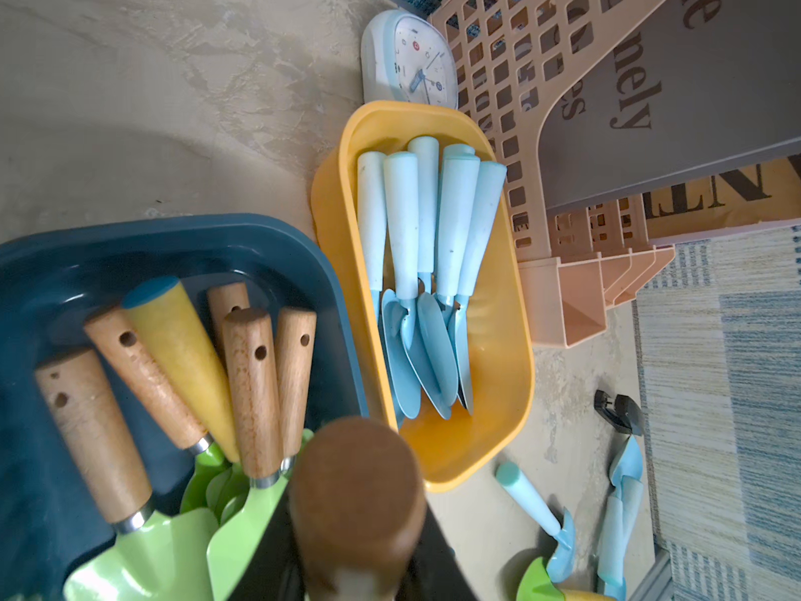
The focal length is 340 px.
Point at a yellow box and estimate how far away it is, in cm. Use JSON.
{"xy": [454, 445], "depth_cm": 25.7}
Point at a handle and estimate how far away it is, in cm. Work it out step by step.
Position in the image: (70, 378)
Opposite edges: (61, 357), (131, 515)
Apparent size = √((131 − 61)² + (515 − 357)²) = 173 px
Physical size ≈ 7.9 cm
Distance = focal length × physical size / apparent size = 340 × 7.9 / 173 = 15.5 cm
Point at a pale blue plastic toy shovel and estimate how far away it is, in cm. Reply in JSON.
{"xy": [490, 180], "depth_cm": 26.1}
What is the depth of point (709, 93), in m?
0.216
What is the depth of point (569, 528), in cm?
38.9
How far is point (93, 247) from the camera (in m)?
0.134
